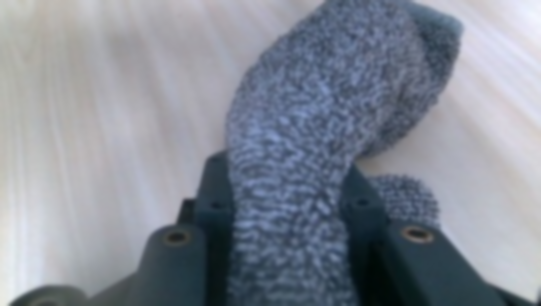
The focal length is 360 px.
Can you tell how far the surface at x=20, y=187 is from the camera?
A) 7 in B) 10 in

A)

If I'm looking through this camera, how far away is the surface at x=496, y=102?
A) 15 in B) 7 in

B)

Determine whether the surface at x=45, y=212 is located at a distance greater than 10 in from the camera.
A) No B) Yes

A)

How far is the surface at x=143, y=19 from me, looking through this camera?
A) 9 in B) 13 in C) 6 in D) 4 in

A)

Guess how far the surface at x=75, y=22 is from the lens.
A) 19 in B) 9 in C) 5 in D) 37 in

B)

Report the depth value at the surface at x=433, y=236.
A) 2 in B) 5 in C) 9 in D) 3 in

D)

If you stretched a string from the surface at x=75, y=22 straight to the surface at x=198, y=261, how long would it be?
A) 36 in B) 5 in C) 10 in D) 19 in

C)

